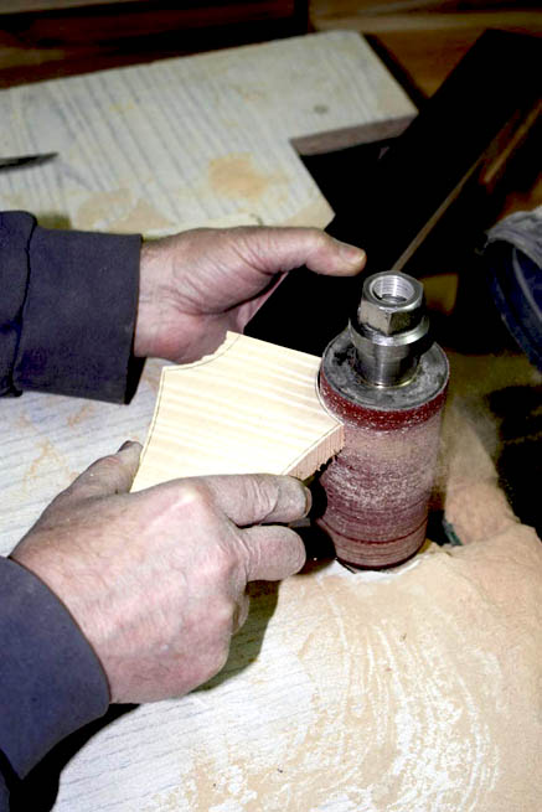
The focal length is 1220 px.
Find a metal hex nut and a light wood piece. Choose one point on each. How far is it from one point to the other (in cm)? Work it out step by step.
Metal hex nut: pixel (391, 303), depth ~ 60.3 cm
Light wood piece: pixel (239, 417), depth ~ 66.1 cm
Gap in the image plane ~ 9.5 cm
Depth gap = 66.1 - 60.3 = 5.8 cm
Straight-line distance = sqrt(gap in the image plane**2 + depth gap**2) = sqrt(9.5**2 + 5.8**2) = 11.1 cm
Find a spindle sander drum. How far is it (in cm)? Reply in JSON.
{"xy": [383, 423], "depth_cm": 61.9}
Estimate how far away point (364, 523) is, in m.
0.69
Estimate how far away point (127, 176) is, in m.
0.96
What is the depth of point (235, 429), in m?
0.66
